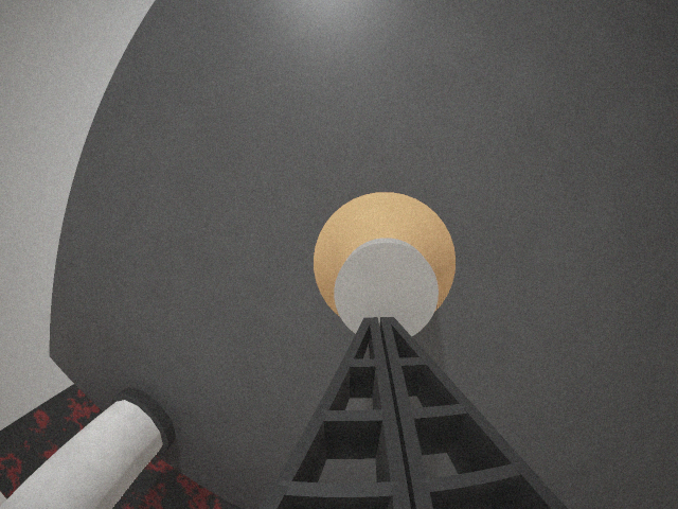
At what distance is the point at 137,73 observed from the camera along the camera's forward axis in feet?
0.797

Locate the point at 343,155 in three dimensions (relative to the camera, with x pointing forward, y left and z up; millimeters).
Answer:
(232, -4, 74)

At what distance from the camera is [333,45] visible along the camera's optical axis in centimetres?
21.9

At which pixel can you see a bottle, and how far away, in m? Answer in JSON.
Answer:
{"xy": [385, 264], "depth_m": 0.088}

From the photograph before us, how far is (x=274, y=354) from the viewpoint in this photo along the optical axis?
265 millimetres

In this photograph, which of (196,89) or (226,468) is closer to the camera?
(196,89)

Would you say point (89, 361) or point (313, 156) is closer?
point (313, 156)

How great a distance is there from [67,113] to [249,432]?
5.375 feet

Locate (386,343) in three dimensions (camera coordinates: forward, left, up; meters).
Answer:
(0.074, -0.011, -0.021)

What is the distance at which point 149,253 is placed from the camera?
0.879 ft

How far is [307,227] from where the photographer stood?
244 mm

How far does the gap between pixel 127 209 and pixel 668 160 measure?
546 mm

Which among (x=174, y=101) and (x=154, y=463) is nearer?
(x=174, y=101)

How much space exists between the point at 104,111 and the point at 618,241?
52.3cm

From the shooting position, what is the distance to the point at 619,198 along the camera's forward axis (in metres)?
0.203

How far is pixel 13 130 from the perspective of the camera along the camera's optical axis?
109.7 centimetres

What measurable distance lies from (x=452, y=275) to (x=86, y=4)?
207.0 cm

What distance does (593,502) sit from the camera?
25.0 centimetres
